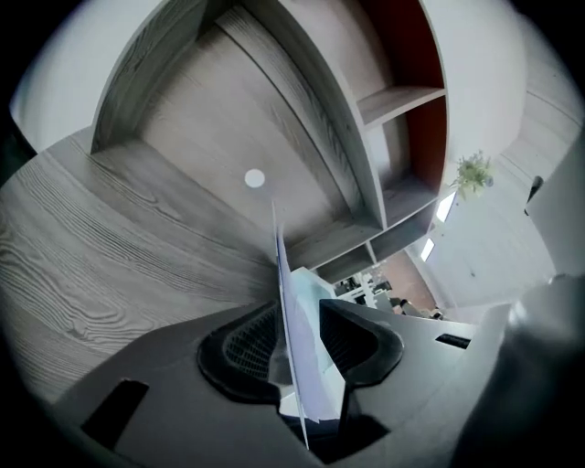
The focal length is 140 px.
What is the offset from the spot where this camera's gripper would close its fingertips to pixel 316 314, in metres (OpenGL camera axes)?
(0.071, -0.234, -0.335)

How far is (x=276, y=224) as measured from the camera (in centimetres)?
44.9

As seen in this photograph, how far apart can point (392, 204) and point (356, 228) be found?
0.477 feet

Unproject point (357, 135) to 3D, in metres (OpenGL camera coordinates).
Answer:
(0.099, 0.154, -0.178)

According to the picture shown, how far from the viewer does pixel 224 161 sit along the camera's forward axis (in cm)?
27.2

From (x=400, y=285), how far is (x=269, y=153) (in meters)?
5.386

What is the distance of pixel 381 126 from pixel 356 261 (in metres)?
0.544

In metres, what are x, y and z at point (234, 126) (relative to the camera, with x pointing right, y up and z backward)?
(-0.120, 0.216, -0.223)

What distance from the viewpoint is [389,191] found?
0.407m

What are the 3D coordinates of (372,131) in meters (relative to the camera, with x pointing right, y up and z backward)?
(0.196, 0.259, -0.272)

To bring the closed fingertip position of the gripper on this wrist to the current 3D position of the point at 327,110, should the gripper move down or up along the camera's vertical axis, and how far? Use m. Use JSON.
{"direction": "up", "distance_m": 0.288}

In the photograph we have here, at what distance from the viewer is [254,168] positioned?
30.2 cm

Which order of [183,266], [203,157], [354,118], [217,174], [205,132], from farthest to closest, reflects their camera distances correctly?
[217,174]
[203,157]
[205,132]
[183,266]
[354,118]

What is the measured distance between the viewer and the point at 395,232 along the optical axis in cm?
56.1

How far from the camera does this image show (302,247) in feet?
1.717

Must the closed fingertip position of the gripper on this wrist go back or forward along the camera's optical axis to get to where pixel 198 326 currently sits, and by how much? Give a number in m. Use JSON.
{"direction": "back", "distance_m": 0.056}

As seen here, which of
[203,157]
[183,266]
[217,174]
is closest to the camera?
[183,266]

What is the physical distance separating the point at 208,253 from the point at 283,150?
27.1 cm

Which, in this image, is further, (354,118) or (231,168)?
(231,168)

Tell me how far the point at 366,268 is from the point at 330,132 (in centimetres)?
55.4

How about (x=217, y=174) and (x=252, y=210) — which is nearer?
(x=217, y=174)

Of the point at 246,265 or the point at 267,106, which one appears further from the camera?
the point at 246,265

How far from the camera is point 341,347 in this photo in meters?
0.068

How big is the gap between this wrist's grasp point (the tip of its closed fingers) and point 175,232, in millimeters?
238

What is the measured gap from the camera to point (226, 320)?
2.54 inches

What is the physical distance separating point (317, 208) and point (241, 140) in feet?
0.945

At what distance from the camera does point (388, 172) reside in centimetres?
37.1
